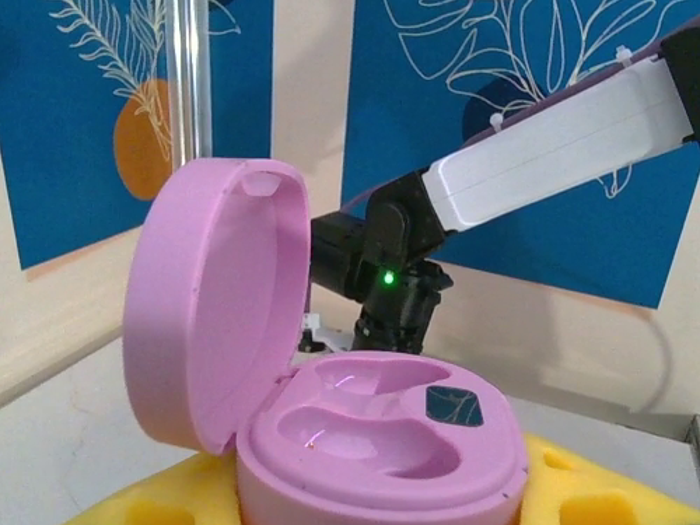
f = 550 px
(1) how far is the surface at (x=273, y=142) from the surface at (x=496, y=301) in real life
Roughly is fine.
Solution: 15 inches.
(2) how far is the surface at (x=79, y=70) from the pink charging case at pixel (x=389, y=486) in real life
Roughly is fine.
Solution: 27 inches.
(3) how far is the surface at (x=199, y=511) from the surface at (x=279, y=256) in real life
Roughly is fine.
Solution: 2 inches.
